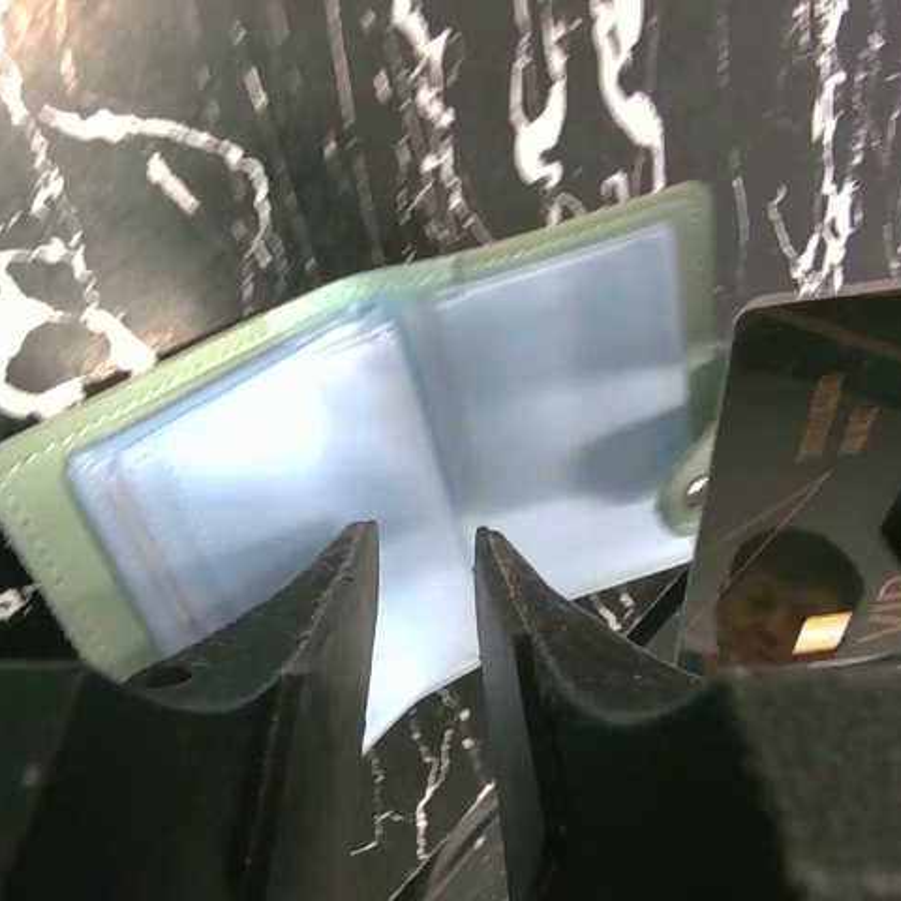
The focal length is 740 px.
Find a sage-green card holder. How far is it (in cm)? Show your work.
Pixel: (519, 385)
Endpoints: (75, 645), (713, 326)
Size in pixels = √((713 - 75)² + (645 - 326)²) = 713 px
Real size ≈ 15.1 cm
Distance from the camera = focal length · real size / size in pixels = 740 · 15.1 / 713 = 15.7 cm
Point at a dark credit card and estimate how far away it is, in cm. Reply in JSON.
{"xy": [873, 398], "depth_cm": 10.0}
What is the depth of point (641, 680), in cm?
7.3
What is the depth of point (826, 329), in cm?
9.2
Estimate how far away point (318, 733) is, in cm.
7.6
